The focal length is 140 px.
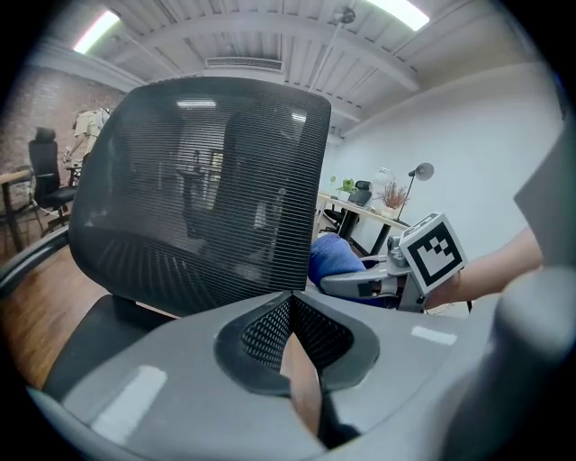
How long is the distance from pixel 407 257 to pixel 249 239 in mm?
181

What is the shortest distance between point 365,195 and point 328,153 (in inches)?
100.63

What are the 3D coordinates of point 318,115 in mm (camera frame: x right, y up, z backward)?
(48, 181, -185)

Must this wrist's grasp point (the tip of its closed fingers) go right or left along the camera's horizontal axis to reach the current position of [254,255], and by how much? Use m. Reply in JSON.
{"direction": "left", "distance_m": 0.050}

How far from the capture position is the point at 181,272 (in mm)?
155

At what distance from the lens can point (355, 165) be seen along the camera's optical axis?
2797 millimetres

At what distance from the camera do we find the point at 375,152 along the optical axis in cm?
210.3

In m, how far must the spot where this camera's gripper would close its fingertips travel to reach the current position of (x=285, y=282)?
0.055

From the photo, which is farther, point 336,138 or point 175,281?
point 336,138

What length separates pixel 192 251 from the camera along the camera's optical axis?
154 millimetres

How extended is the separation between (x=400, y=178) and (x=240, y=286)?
2.268 metres

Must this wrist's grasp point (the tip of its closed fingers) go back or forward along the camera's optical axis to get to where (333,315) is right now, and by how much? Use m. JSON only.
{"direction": "back", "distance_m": 0.046}

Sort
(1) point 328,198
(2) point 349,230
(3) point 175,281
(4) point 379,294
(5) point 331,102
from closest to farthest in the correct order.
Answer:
(4) point 379,294 < (3) point 175,281 < (1) point 328,198 < (2) point 349,230 < (5) point 331,102

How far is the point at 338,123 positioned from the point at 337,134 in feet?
1.167

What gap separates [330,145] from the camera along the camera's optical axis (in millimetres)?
3894

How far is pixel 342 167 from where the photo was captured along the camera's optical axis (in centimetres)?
341.1

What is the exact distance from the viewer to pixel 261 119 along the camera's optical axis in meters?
0.171

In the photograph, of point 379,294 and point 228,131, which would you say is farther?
point 228,131

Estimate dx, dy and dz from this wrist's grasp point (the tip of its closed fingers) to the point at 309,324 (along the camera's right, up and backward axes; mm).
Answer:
(5, -12, 32)

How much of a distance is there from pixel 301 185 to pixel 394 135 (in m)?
2.638

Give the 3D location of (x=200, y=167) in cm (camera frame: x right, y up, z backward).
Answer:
(-11.7, 7.7, -15.4)

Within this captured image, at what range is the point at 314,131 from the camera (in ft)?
0.594

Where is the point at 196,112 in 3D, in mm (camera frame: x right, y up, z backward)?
(-146, 181, -153)

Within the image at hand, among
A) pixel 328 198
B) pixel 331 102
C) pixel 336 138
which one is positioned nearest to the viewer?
pixel 328 198

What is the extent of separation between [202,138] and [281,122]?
116 mm

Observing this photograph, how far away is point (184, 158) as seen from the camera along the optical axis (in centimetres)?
15.0
